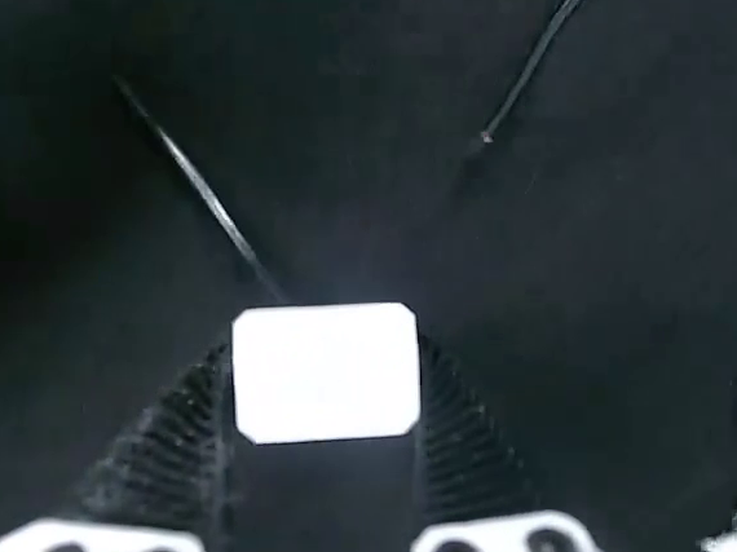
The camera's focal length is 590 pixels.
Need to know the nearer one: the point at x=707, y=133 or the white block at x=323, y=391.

The white block at x=323, y=391 is the nearer one.

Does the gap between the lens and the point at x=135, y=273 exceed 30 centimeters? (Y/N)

N

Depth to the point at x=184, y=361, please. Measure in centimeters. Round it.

Its depth is about 20 centimeters.

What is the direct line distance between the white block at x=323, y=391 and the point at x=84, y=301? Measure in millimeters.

It comes to 127 millimeters.

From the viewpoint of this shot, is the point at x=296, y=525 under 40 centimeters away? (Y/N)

Y

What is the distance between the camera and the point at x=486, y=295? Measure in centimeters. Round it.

About 22 centimeters.

